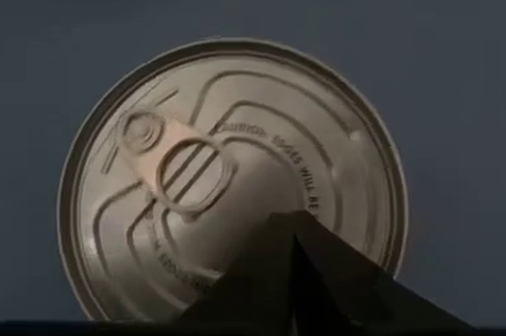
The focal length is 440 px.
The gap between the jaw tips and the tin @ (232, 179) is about 2cm.
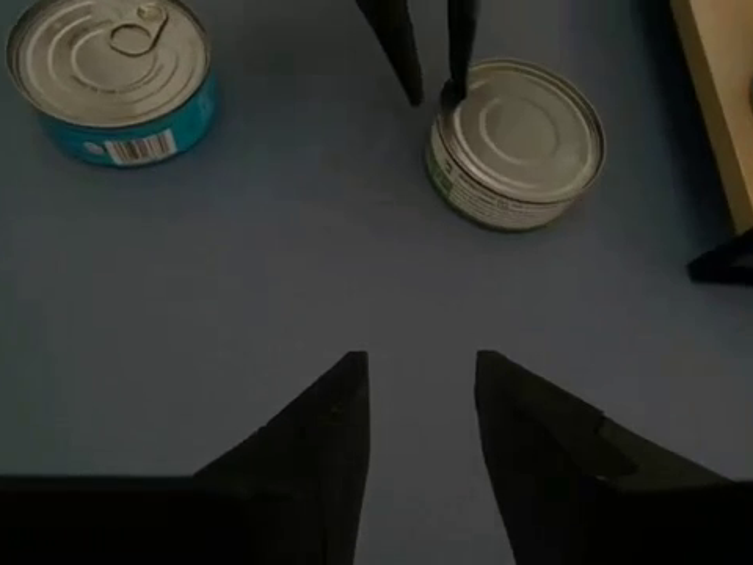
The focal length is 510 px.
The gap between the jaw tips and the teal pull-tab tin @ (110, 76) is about 21cm.
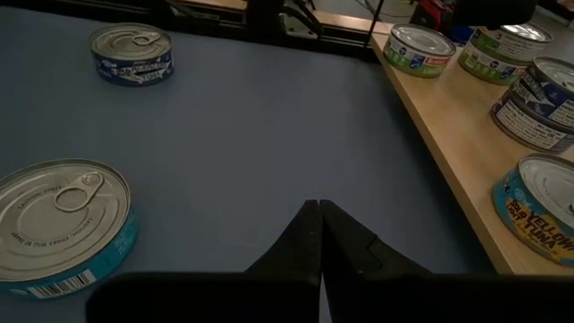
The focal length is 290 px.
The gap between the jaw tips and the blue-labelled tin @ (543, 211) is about 19cm.
